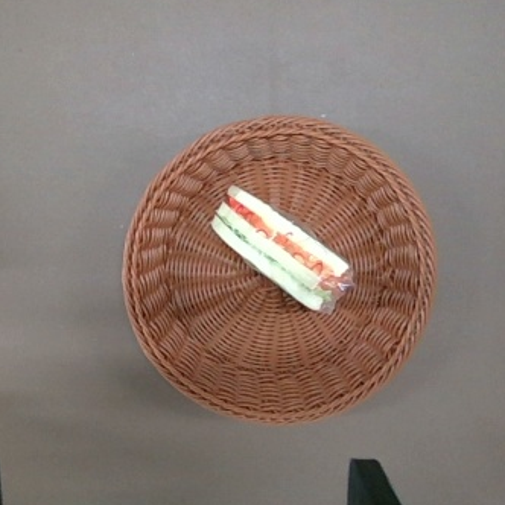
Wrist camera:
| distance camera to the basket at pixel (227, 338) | 61.0cm. |
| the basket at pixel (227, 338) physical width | 28.9cm. |
